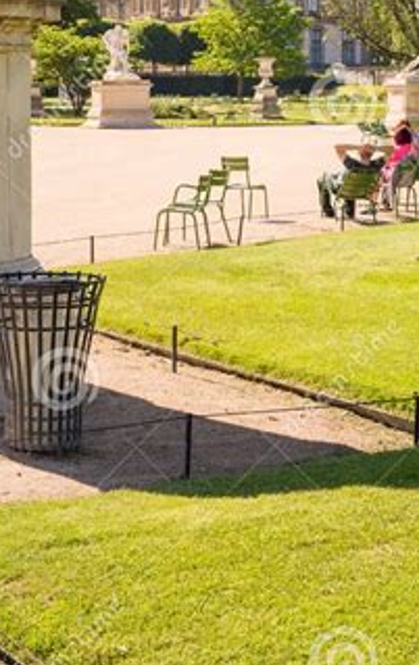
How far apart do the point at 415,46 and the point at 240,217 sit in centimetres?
5905

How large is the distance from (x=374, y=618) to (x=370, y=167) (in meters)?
14.7

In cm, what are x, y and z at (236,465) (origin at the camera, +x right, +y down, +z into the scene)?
(13, 64, 740)

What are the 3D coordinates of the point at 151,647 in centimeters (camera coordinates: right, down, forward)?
(-19, 101, 494)

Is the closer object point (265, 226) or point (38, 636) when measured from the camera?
point (38, 636)

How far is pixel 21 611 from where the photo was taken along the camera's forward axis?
5297mm

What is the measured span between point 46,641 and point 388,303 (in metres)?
6.82

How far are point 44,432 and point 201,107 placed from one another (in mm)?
59542

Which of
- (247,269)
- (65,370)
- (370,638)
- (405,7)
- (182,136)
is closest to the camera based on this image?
(370,638)

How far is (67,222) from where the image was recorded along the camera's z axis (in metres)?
18.2

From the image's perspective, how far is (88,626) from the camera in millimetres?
5131

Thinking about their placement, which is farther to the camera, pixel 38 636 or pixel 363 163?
pixel 363 163

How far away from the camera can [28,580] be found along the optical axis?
5556 mm

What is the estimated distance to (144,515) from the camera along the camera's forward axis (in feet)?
20.7

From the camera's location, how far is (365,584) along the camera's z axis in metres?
5.44

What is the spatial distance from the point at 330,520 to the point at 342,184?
11936mm

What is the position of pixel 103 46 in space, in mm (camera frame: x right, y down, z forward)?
(-4022, -10800, 57302)

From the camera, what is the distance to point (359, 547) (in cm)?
586

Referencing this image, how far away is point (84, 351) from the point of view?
784 centimetres

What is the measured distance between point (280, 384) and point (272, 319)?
5.99ft

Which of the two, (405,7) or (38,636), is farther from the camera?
(405,7)

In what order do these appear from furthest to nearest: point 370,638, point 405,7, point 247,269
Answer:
point 405,7, point 247,269, point 370,638

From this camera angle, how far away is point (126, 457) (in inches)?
300
